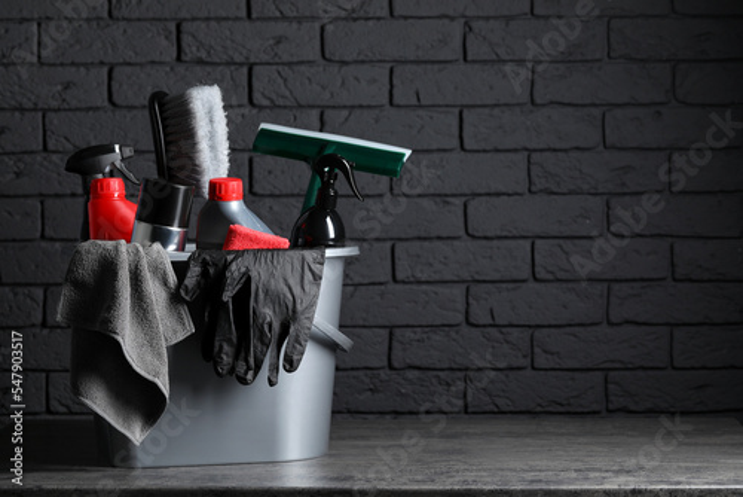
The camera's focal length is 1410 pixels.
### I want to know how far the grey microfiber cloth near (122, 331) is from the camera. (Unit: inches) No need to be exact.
62

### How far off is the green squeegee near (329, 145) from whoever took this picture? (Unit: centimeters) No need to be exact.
177

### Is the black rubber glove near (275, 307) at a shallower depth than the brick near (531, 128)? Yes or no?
Yes

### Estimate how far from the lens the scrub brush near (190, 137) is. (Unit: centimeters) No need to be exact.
174

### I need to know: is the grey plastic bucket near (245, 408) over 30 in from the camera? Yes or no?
Yes

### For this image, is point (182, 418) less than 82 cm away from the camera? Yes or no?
No

